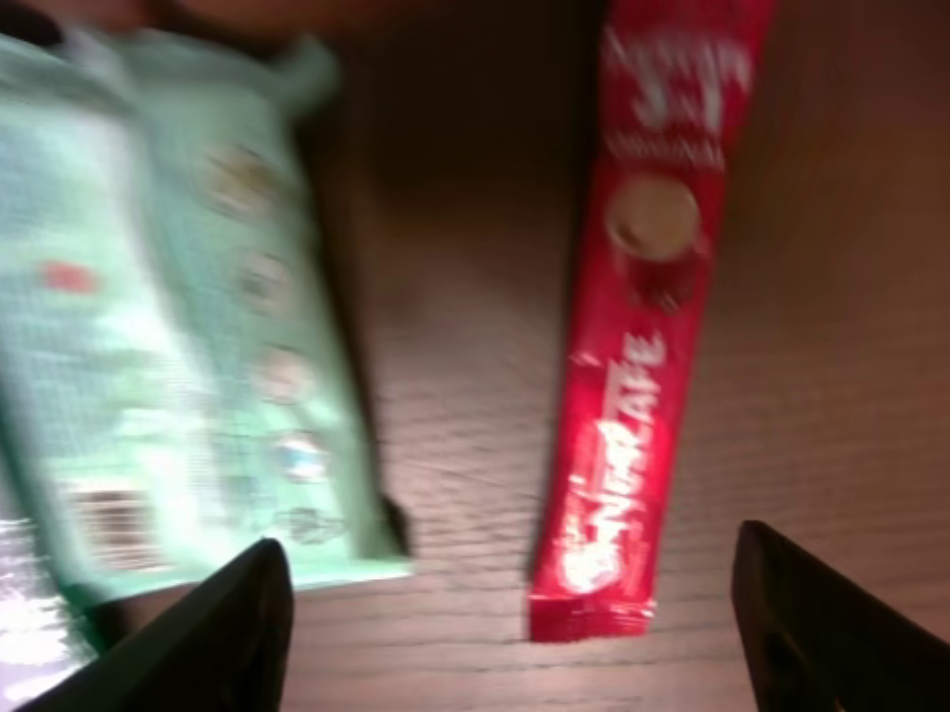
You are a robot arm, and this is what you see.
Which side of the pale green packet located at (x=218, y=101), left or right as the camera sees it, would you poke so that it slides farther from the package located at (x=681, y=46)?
right
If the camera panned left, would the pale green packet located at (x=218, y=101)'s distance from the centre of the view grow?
no
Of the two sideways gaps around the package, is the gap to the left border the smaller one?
no
